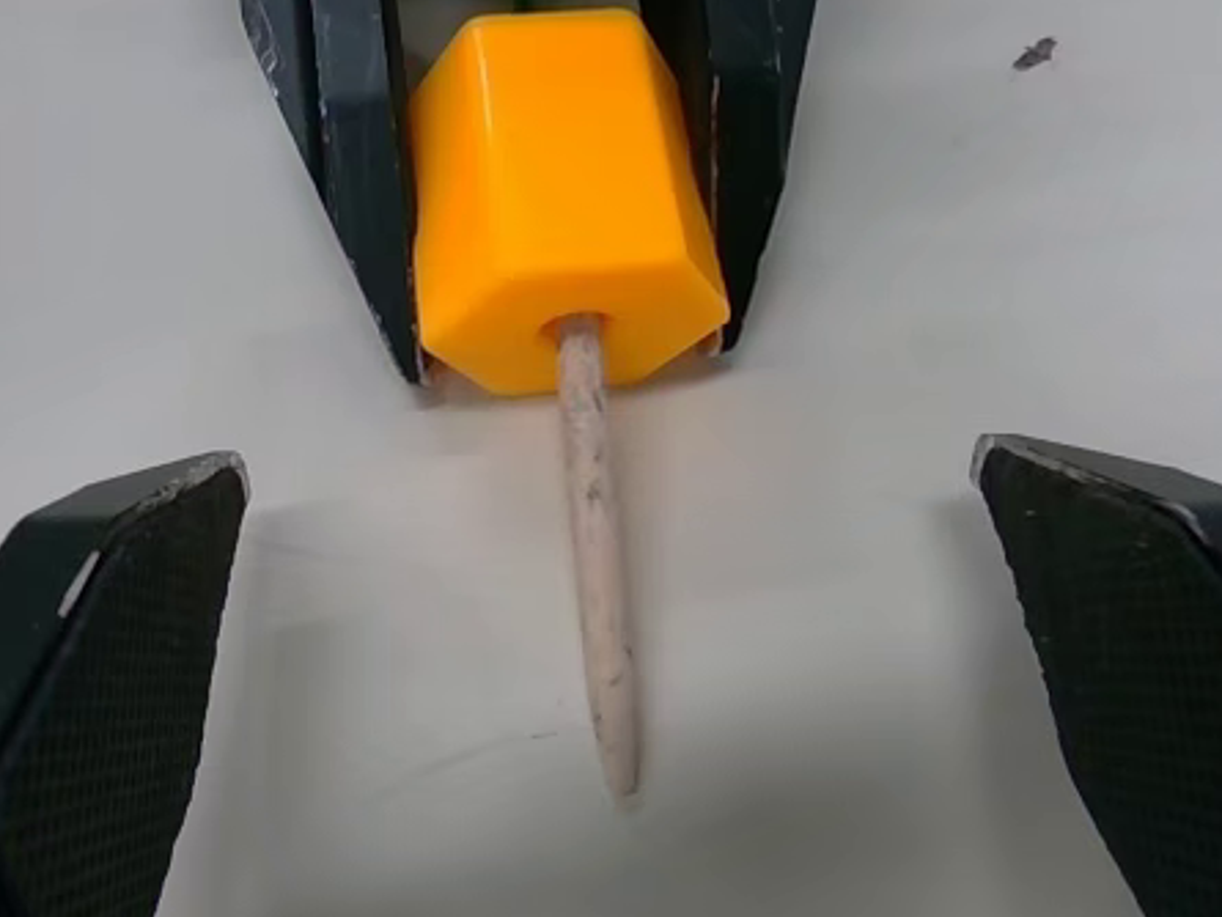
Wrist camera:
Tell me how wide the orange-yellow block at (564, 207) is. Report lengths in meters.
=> 0.027 m
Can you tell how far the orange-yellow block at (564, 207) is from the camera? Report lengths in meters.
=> 0.098 m
